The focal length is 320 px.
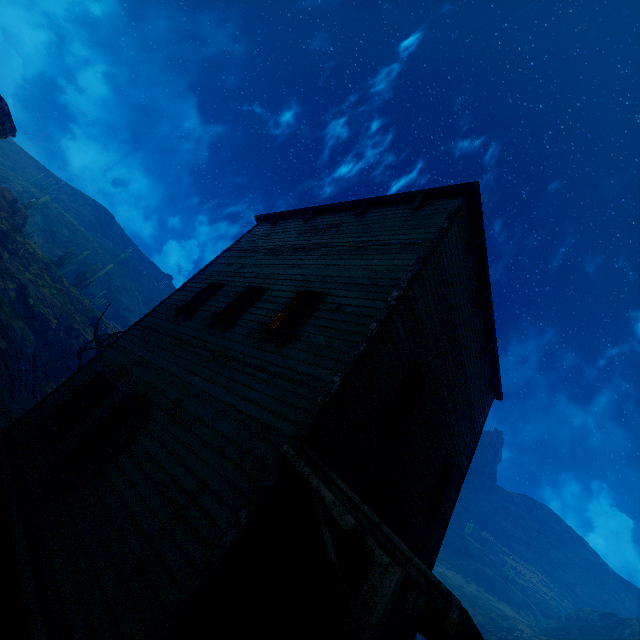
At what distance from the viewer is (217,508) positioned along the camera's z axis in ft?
13.3

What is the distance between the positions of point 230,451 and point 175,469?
37.6 inches

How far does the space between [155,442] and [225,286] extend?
4978 mm

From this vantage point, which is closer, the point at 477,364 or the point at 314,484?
the point at 314,484

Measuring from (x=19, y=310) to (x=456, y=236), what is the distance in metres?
27.3

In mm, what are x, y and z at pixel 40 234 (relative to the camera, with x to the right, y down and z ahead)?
(-44190, -13518, 50594)

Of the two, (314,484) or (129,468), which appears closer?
(314,484)

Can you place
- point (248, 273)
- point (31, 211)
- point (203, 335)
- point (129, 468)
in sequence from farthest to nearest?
point (31, 211) > point (248, 273) > point (203, 335) > point (129, 468)

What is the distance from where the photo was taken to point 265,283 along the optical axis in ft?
27.6

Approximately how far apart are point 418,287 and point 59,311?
3038 cm

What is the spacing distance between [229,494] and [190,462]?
103 centimetres

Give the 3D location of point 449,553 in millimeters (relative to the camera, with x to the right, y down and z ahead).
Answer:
(31186, 56232, 77062)

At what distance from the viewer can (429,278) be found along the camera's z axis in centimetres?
663

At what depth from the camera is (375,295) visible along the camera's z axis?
240 inches

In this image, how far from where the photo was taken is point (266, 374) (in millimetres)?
5633

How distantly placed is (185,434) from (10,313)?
22.9 metres

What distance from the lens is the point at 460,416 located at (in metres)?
9.37

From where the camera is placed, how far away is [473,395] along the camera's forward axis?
10.1m

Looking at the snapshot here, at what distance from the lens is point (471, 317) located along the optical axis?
29.5 feet

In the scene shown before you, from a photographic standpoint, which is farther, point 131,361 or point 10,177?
point 10,177

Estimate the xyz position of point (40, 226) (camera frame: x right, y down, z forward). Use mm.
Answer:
(-44955, -15039, 51469)

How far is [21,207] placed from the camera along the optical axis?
1277 inches

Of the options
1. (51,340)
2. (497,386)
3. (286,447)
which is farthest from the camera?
(51,340)
